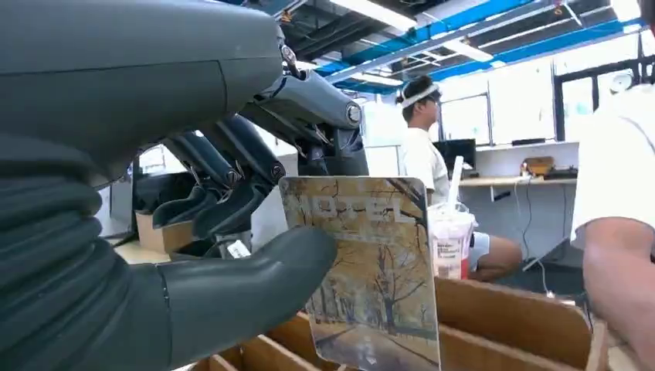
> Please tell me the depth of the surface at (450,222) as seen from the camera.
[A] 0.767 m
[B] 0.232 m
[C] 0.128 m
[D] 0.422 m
[D]
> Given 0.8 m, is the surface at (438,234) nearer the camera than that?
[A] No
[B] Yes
[B]
